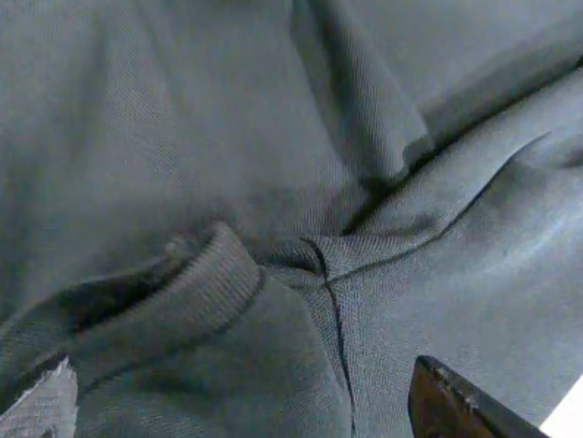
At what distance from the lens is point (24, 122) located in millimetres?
118

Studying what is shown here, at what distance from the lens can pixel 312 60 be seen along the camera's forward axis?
155mm

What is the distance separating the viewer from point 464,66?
18.5cm

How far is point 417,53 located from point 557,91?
6.2 cm

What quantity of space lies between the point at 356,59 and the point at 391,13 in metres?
0.024

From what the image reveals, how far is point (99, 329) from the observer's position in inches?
4.74

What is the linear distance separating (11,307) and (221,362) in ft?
0.190

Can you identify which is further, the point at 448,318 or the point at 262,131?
the point at 448,318

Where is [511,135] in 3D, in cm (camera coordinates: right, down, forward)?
(8.1, -3.1, 18.2)

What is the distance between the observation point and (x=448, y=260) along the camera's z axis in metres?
0.169

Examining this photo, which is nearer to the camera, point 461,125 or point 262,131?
point 262,131

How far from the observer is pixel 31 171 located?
4.67 inches

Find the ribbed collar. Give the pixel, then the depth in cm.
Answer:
(209, 291), 13.0 cm

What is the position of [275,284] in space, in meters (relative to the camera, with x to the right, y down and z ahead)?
(-0.005, 0.019, 0.142)

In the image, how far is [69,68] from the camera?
123 mm

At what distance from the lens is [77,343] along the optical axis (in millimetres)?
118

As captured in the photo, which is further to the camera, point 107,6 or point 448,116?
point 448,116

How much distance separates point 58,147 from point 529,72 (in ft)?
0.593
